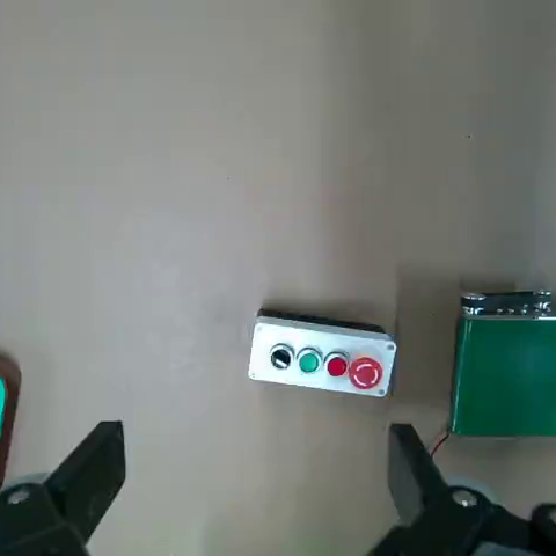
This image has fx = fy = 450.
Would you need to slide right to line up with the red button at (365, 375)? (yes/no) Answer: yes
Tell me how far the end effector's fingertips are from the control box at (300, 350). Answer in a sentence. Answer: From the fingertips, the distance to the control box at (300, 350) comes to 37.7cm.
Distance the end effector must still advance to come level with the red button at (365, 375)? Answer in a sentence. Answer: Along the gripper's pointing direction, the red button at (365, 375) lies ahead of the fingertips by 35.5cm.
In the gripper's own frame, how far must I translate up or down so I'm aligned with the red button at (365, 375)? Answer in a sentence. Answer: The TCP, moving up or down in the end effector's frame to center on the red button at (365, 375), needs to go 10.0cm down.
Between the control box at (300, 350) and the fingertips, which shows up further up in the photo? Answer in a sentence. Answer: The control box at (300, 350) is further up in the photo.
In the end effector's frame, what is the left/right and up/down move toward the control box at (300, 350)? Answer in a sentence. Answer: In the gripper's own frame, pointing the fingers straight at the control box at (300, 350) calls for a shift of 2.2cm to the right and 7.4cm down.
